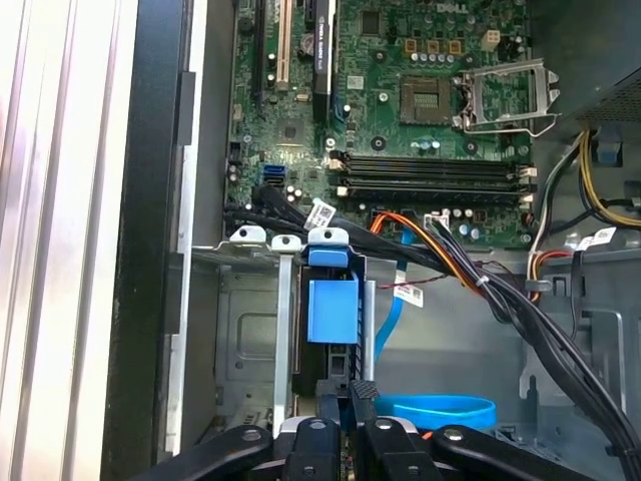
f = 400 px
### What distance separates the metal drive cage @ x=283, y=341 from the disk @ x=331, y=312? In centimeters, please. Format: JSON
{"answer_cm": 2.4}

### What's the range from the camera to the surface at x=620, y=144? In centimeters, please. Format: JSON
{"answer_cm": 33.5}

### The surface at x=635, y=100 or the surface at x=438, y=403: which one is nearer the camera? Format: JSON
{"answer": "surface at x=438, y=403"}

### Give me the difference in range between the surface at x=92, y=418 and the metal drive cage @ x=283, y=341, the first being farther. In centimeters, please. Format: JSON
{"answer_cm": 14.7}

### Assess if the surface at x=577, y=242 is at a larger distance from the camera than the disk @ x=331, y=312. Format: JSON
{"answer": true}

### Estimate how far the surface at x=28, y=82 lies from the surface at x=620, y=144 in the physical scene. In centimeters, please. Format: JSON
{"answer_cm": 51.7}

